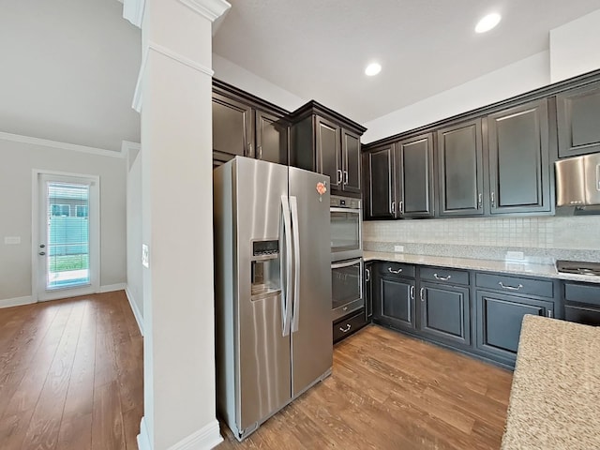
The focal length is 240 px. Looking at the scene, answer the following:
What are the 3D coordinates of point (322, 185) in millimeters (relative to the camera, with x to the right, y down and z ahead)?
(199, -346, 2057)

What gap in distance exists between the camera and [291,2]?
1778 mm

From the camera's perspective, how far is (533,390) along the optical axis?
1.94ft

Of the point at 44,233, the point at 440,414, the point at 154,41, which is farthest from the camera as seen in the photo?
the point at 44,233

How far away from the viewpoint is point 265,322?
1.60 meters

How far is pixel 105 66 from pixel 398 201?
367cm

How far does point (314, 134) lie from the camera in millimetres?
2398

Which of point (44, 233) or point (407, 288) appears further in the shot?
point (44, 233)

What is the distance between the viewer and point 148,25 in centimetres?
135

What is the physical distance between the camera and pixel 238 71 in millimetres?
2547

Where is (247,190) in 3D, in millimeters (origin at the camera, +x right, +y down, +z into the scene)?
(-334, -220, 1521)

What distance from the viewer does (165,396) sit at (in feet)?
4.33

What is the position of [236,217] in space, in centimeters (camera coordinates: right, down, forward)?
(-40, -5, 150)

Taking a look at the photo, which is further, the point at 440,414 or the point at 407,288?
the point at 407,288

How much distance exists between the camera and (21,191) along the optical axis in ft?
13.6

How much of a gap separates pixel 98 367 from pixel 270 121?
2927mm

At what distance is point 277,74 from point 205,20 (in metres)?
1.25

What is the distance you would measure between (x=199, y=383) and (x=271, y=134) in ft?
6.98

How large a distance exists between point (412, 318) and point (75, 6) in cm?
420

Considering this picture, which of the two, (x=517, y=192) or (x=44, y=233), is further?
(x=44, y=233)

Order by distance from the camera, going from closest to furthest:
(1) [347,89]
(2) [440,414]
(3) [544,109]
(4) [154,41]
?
(4) [154,41]
(2) [440,414]
(3) [544,109]
(1) [347,89]

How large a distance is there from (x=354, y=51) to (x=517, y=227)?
250 cm

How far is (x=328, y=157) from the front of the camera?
2545 mm
